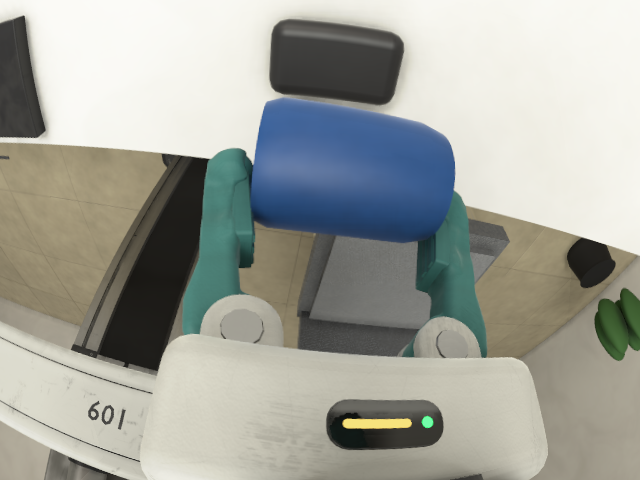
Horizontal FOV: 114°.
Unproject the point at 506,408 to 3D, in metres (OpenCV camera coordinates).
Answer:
(0.034, 0.031, 0.046)

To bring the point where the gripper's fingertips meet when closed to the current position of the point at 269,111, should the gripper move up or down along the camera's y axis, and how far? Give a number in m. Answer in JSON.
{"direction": "up", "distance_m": 0.017}

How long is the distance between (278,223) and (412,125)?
2.05 inches

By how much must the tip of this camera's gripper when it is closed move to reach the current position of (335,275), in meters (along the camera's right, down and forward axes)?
(0.032, 0.111, 0.700)

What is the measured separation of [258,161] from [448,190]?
0.186 ft

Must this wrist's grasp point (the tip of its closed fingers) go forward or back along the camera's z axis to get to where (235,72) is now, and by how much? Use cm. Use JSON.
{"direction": "forward", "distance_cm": 11.3}

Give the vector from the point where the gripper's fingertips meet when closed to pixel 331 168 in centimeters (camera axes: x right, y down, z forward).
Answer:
(-0.5, 0.0, -3.6)

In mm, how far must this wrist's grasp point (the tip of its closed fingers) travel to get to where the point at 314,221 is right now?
31

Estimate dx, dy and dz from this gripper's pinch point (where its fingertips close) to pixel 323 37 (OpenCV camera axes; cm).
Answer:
(-0.5, -12.1, 7.1)

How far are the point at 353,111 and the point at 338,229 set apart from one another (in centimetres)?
3.7

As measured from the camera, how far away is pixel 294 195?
0.09m

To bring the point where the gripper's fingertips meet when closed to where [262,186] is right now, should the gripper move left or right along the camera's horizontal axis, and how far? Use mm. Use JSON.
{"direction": "left", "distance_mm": 24}

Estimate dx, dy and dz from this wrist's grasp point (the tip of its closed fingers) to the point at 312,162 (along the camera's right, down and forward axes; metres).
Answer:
(-0.010, -0.001, -0.037)

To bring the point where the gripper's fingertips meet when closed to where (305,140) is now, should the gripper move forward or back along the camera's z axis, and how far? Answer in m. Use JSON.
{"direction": "back", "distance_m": 0.038}

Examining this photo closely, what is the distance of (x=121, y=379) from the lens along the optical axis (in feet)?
0.59

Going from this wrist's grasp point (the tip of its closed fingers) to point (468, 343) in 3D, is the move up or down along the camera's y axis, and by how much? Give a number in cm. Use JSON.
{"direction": "down", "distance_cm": 4.6}

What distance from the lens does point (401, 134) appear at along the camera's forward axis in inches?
3.52

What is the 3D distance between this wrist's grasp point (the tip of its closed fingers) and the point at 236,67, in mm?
181

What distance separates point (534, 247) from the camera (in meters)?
1.48

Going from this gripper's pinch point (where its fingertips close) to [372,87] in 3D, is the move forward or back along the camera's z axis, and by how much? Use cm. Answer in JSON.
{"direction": "forward", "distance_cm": 9.7}
